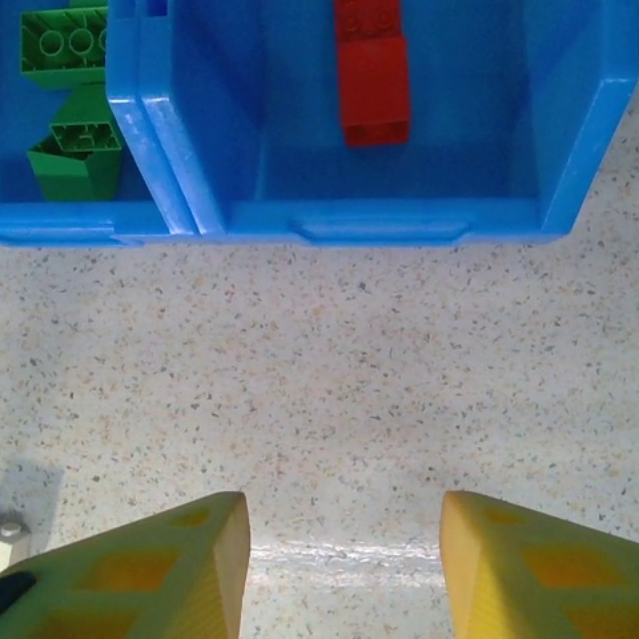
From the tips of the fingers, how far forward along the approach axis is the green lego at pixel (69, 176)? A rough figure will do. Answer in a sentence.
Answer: The axial distance from the jaws to the green lego at pixel (69, 176) is 19 cm.
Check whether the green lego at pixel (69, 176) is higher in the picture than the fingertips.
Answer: Yes.
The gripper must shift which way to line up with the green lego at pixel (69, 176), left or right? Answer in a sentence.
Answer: With the gripper as reference, the green lego at pixel (69, 176) sits to the left.
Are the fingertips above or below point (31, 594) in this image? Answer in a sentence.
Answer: The fingertips appear above point (31, 594) in the image.
